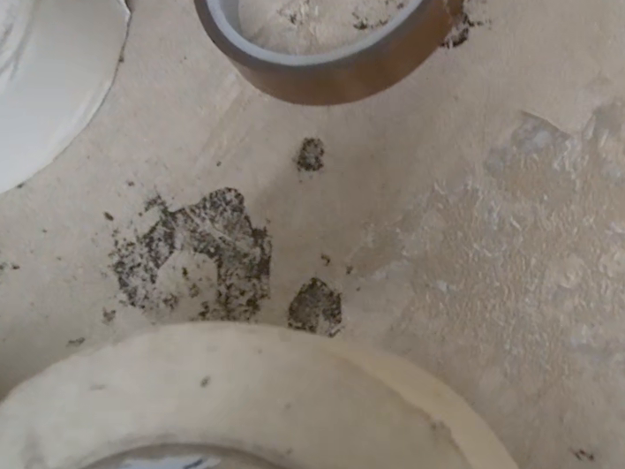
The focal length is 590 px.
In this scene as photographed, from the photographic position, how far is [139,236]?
21.7cm

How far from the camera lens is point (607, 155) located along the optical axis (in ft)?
0.519

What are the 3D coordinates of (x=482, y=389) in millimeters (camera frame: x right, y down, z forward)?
(45, 39, 152)

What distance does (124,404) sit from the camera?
0.104 meters

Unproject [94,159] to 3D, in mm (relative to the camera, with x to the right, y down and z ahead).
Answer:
(-70, -23, 237)

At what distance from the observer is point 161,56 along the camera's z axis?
24.1cm

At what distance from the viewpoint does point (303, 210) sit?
0.638 feet

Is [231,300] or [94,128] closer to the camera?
[231,300]

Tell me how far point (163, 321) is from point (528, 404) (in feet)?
0.375

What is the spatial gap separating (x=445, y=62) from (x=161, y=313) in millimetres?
115

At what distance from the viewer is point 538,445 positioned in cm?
14.1

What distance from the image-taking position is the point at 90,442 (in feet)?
0.344

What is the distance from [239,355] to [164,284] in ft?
0.373

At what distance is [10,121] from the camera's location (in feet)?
0.748

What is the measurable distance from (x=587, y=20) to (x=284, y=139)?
10.3cm

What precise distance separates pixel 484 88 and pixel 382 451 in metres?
0.129

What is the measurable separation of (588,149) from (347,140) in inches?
2.98

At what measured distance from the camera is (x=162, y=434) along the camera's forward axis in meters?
0.100

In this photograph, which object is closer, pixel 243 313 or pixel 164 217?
pixel 243 313

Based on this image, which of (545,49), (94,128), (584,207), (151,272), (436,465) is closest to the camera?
(436,465)

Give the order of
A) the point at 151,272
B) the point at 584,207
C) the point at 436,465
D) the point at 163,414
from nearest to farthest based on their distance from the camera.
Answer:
the point at 436,465 < the point at 163,414 < the point at 584,207 < the point at 151,272

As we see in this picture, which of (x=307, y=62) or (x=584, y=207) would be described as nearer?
(x=584, y=207)

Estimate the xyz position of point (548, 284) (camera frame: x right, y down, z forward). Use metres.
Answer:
(0.065, 0.013, 0.153)
